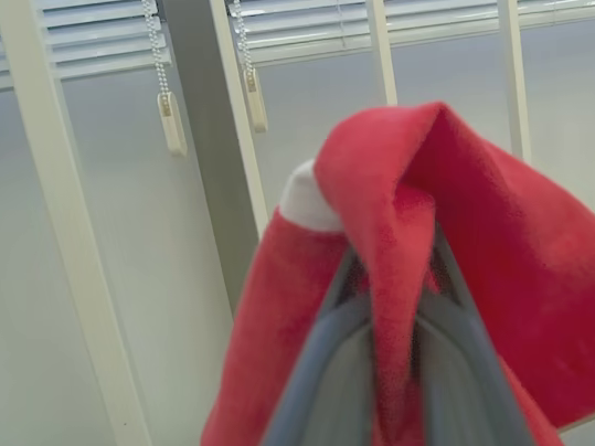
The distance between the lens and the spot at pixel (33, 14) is 0.599 meters.
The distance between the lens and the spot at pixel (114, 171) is 0.802 meters.
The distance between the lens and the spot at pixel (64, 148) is 0.641 meters.
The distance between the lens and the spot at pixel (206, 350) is 0.912 meters.
